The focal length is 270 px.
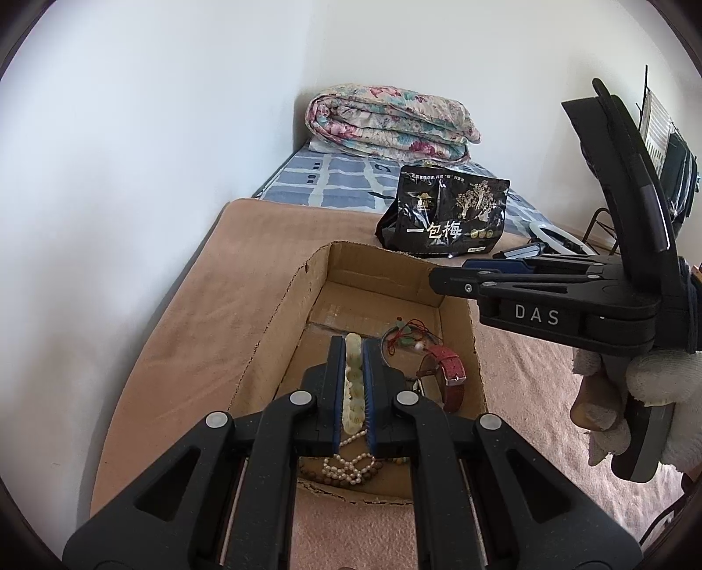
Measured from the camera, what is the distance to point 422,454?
2.26 inches

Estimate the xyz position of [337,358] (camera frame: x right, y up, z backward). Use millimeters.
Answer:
(-6, -32, -103)

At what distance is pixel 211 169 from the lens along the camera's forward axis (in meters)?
0.389

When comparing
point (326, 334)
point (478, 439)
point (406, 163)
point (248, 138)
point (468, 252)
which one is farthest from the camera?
point (406, 163)

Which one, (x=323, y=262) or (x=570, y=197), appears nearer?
(x=323, y=262)

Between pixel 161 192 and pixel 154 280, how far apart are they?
111 millimetres

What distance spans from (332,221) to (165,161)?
310 millimetres

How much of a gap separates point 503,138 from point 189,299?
1.830 metres

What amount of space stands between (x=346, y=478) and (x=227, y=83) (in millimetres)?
572

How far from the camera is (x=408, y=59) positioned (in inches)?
43.89

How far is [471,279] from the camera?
0.479 ft

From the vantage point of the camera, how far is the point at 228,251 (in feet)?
1.253

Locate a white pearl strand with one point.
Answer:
(347, 465)

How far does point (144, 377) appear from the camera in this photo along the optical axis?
19.9cm

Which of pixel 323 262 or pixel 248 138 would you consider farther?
pixel 248 138

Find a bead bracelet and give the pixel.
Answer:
(353, 386)

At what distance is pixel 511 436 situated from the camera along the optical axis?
0.056 m

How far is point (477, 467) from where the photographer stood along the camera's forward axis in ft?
0.187

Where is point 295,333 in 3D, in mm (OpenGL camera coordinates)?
(-56, -56, -261)
